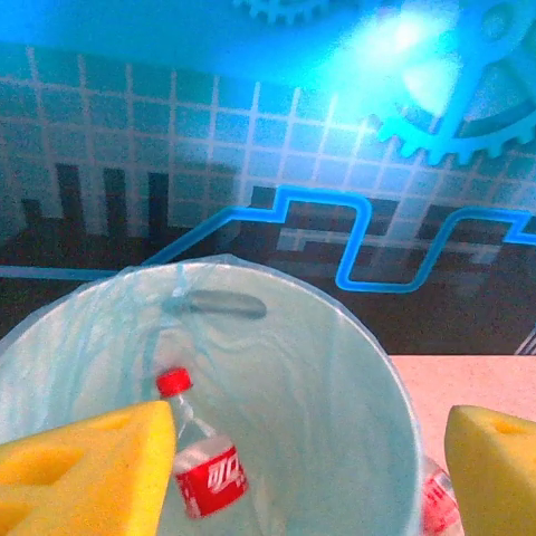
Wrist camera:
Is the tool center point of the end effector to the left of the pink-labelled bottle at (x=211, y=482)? no
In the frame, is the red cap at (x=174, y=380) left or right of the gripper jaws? left
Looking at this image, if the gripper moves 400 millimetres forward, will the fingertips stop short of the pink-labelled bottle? no
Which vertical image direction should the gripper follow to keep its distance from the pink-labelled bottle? up
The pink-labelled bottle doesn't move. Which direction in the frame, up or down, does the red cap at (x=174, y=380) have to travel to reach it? down
